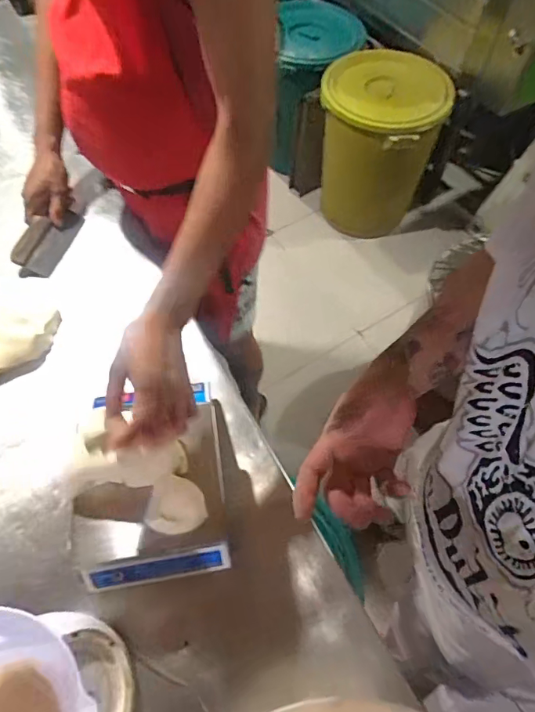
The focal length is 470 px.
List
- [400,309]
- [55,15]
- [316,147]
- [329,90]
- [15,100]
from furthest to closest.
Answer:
[316,147]
[400,309]
[329,90]
[15,100]
[55,15]

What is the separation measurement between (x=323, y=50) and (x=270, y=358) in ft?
3.630

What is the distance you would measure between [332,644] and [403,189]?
5.491 feet

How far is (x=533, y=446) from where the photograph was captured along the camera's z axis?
0.324 m

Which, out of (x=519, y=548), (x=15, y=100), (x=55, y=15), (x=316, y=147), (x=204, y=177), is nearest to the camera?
(x=519, y=548)

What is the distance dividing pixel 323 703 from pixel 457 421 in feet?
0.911

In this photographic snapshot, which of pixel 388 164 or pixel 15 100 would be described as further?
pixel 388 164

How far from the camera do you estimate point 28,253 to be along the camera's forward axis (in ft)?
2.698

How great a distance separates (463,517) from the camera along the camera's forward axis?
1.355 feet

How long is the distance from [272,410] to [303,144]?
1.089 metres

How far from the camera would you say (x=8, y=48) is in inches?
47.49

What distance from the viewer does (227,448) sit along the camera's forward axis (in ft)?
2.184

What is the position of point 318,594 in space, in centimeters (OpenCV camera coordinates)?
(6.4, 29.8, 58.6)

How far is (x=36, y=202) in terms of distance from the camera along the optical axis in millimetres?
823

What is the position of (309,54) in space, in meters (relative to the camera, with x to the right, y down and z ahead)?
(0.145, -1.056, 1.612)

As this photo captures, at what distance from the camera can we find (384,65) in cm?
153.3

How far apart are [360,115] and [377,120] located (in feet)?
0.186

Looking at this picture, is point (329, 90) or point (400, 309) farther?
point (400, 309)

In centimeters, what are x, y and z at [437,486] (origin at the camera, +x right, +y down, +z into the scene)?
(16.2, 12.5, 44.6)

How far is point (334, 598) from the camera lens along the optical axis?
58.5cm

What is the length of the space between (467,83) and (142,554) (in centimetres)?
162.6

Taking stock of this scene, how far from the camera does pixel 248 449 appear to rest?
2.253ft

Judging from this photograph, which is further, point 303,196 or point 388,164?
point 303,196
